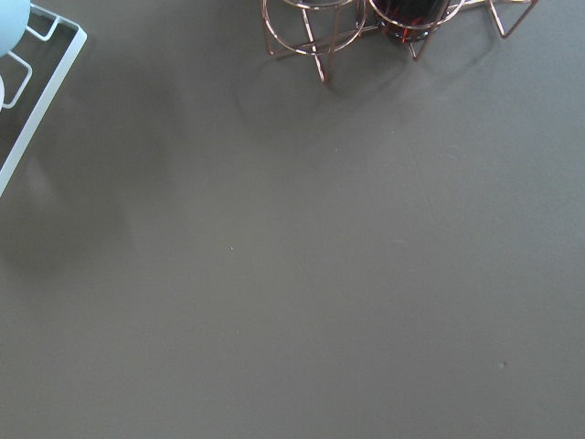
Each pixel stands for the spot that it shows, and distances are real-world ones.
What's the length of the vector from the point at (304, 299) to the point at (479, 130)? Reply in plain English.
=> Going straight from the point at (304, 299) to the point at (479, 130) covers 222 millimetres.
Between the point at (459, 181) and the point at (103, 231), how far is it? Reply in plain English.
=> From the point at (103, 231) to the point at (459, 181) it is 324 millimetres.
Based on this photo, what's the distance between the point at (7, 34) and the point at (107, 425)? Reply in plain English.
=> A straight line from the point at (7, 34) to the point at (107, 425) would be 318 millimetres long.
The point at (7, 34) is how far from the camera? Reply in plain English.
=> From the viewpoint of this photo, the point at (7, 34) is 305 millimetres away.
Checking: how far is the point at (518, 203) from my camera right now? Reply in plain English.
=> Measured from the camera, the point at (518, 203) is 381 millimetres away.
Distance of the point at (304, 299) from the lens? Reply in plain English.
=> Relative to the camera, the point at (304, 299) sits at a depth of 372 millimetres.
